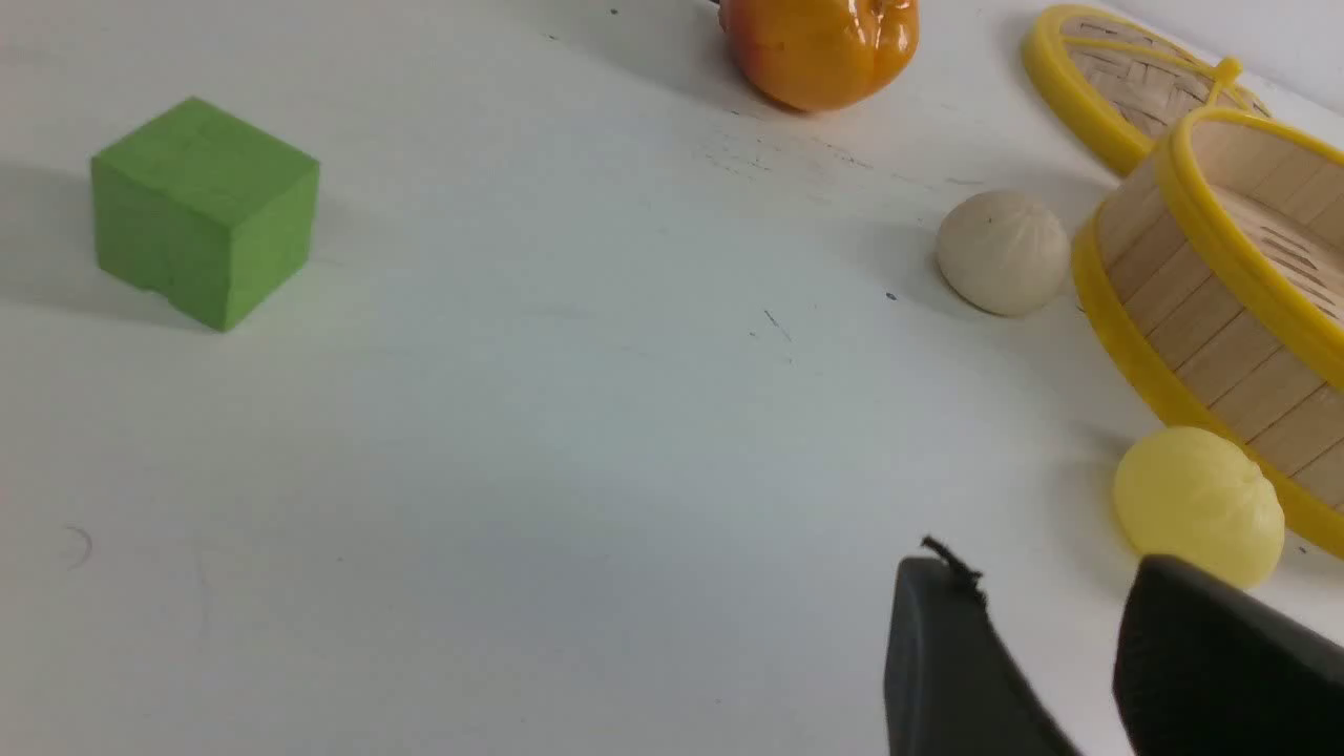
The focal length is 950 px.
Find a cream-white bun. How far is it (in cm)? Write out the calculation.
Pixel: (1002, 253)
Endpoints: (957, 206), (1051, 299)
Apparent size = √((1051 − 957)² + (299 − 206)²) = 132 px
Actual size ≈ 5.2 cm
Depth = focal length × actual size / apparent size = 950 × 5.2 / 132 = 37.4 cm
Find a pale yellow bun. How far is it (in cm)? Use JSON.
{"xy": [1197, 505], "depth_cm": 29.1}
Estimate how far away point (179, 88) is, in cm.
28.3
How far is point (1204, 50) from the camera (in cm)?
77.9
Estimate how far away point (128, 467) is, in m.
0.200
